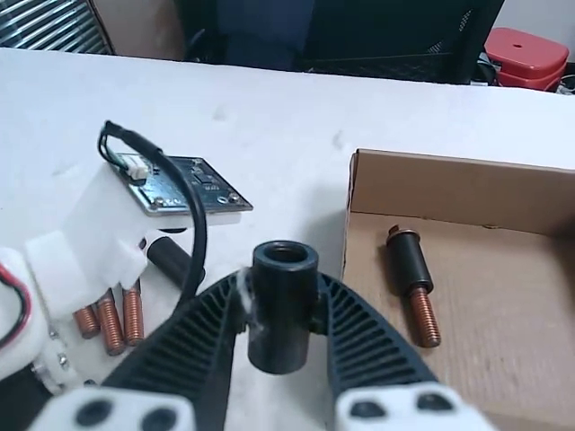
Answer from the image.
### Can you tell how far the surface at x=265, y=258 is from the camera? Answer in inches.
roughly 4.6 in

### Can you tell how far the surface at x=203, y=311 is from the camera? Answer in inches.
roughly 4.3 in

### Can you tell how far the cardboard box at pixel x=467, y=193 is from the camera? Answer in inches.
roughly 11.9 in

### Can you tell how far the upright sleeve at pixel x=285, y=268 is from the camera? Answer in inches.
roughly 4.4 in

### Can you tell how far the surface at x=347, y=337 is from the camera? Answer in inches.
roughly 3.8 in

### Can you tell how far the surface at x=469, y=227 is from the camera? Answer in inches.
roughly 12.8 in

